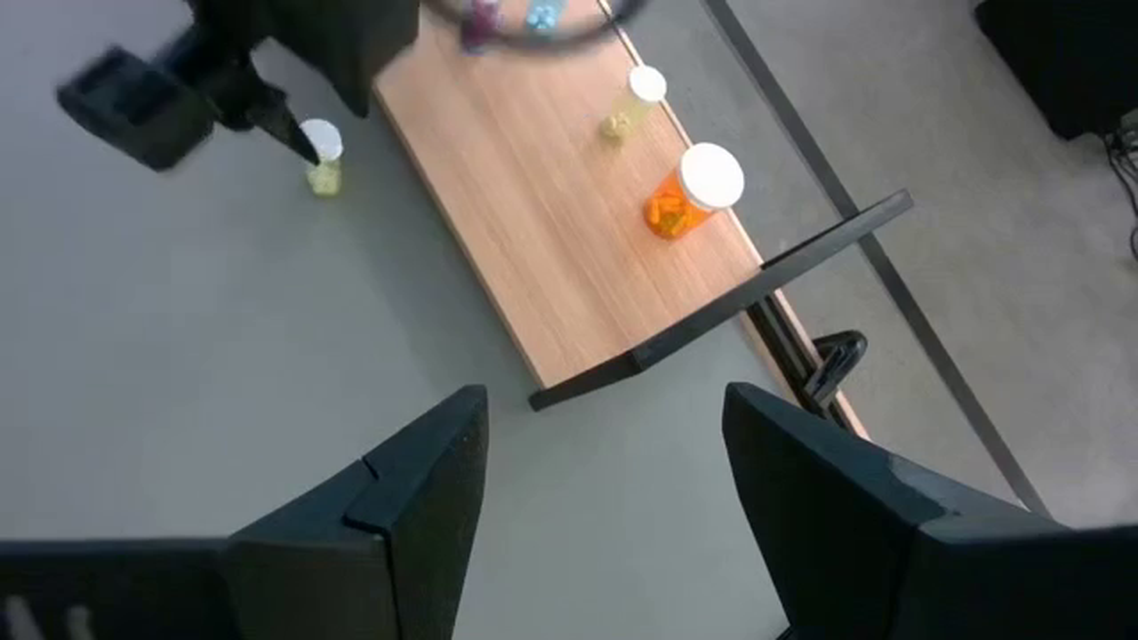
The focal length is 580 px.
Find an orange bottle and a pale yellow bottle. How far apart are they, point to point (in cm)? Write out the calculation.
Orange bottle: at (701, 187), depth ≈ 36.5 cm
Pale yellow bottle: at (322, 132), depth ≈ 34.9 cm
Gap in the image plane ≈ 23.5 cm
Depth gap = 36.5 - 34.9 = 1.6 cm
Total distance = √(gap in the image plane² + depth gap²) = √(23.5² + 1.6²) = 23.6 cm
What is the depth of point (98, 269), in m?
0.35
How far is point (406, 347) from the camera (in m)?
0.39
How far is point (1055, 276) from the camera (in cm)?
180.3
